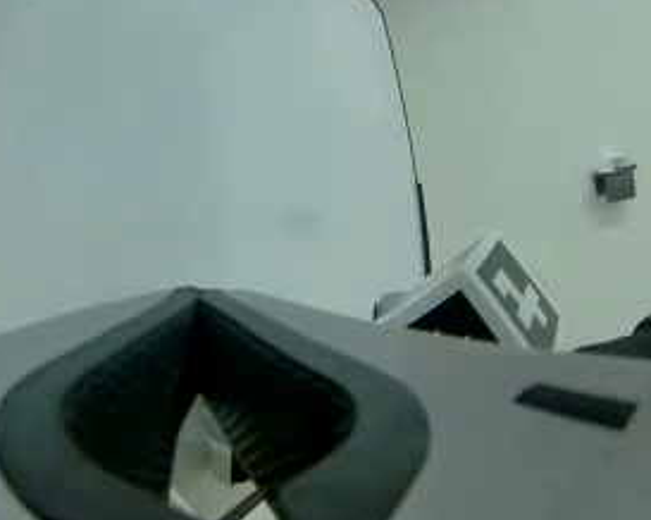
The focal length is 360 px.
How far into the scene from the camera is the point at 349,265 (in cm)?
55.1

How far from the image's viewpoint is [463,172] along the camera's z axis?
1.893 metres

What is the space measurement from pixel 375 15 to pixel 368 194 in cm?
67.8

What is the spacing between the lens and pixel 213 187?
0.263m

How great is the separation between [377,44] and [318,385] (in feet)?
3.419

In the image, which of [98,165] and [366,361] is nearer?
[366,361]

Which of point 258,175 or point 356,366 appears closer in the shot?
point 356,366

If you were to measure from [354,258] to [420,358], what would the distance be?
0.485m

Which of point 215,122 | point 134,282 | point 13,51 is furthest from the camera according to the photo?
point 215,122

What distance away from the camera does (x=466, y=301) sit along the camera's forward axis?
0.156 metres

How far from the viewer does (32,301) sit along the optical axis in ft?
0.464

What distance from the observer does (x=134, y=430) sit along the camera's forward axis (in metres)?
0.085

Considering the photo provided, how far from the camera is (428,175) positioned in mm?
1949

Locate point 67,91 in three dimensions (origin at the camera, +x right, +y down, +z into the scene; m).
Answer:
(-0.134, -0.082, 0.141)

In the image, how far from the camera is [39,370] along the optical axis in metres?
0.060

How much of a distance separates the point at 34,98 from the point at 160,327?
139 mm

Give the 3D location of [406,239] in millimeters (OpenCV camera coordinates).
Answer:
(202, -46, 959)

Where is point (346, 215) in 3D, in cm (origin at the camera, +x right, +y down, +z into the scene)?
(3.2, -6.3, 54.8)

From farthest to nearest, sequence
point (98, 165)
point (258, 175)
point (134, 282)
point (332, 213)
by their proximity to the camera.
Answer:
point (332, 213) > point (258, 175) > point (134, 282) > point (98, 165)

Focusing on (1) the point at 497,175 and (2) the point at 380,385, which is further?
(1) the point at 497,175

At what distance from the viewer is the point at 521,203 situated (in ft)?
6.010

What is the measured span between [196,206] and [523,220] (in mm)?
1928

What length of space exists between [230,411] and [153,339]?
34 millimetres
